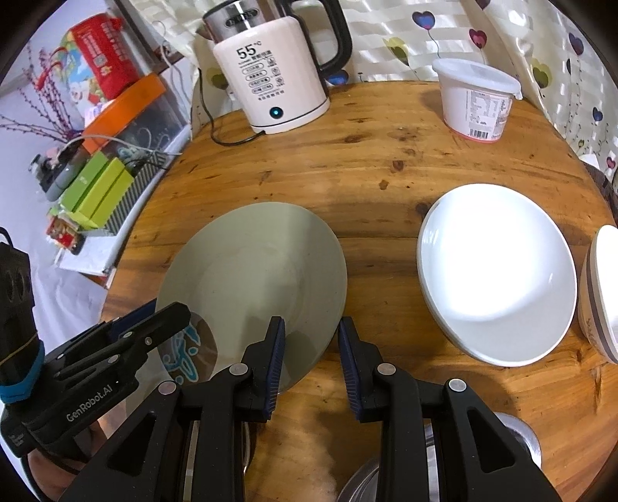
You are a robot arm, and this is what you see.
pixel (x=275, y=182) minus pixel (x=462, y=411) depth - 21.7 cm
pixel (x=374, y=405) vs the white plate seen at (x=498, y=270) nearer - pixel (x=374, y=405)
pixel (x=119, y=331) distance from lens - 13.3 cm
pixel (x=475, y=223) or pixel (x=205, y=70) farther away - pixel (x=205, y=70)
pixel (x=192, y=317) depth estimate - 16.1 cm
